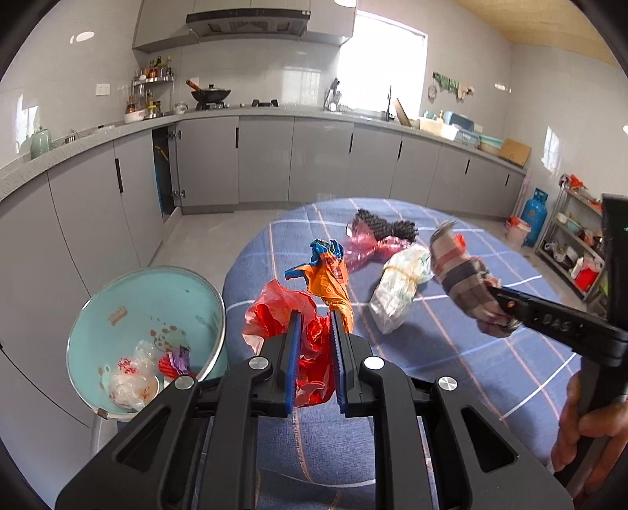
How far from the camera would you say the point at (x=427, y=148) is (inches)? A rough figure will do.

roughly 69 inches

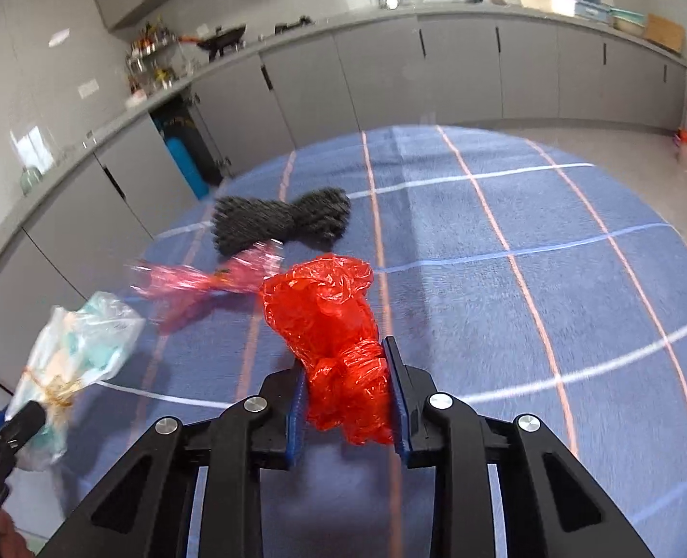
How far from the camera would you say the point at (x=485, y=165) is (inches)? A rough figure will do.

roughly 9 inches

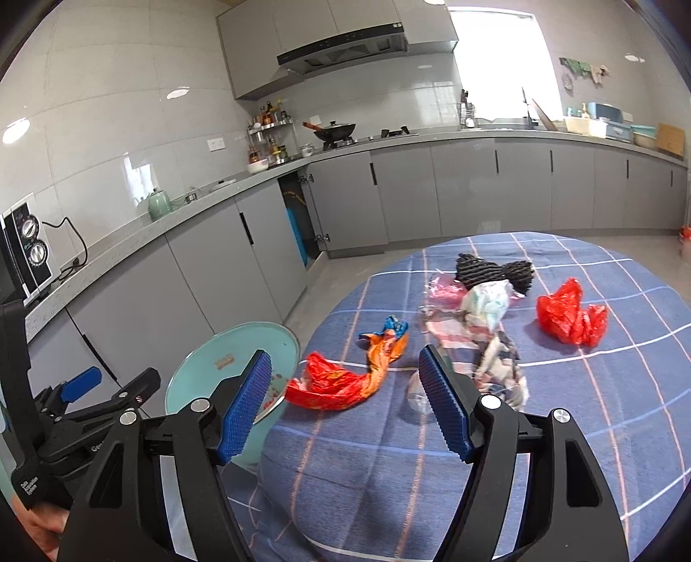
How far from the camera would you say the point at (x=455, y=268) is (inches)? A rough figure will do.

roughly 15 inches

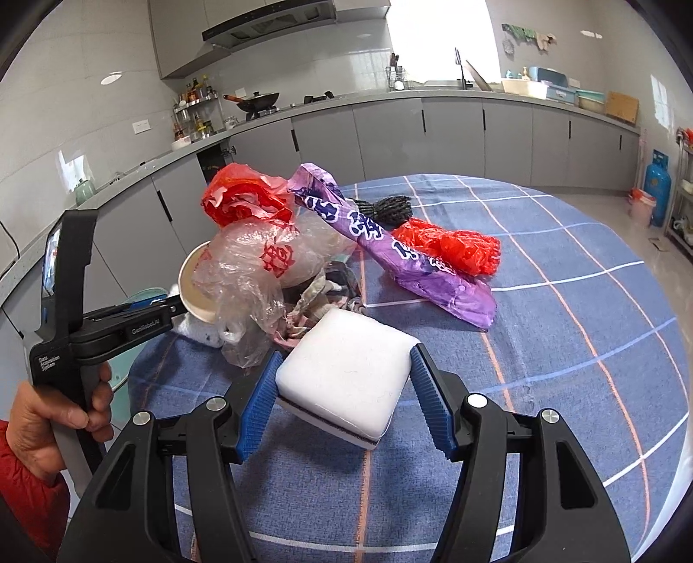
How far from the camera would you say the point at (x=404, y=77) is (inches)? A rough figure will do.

roughly 63 inches

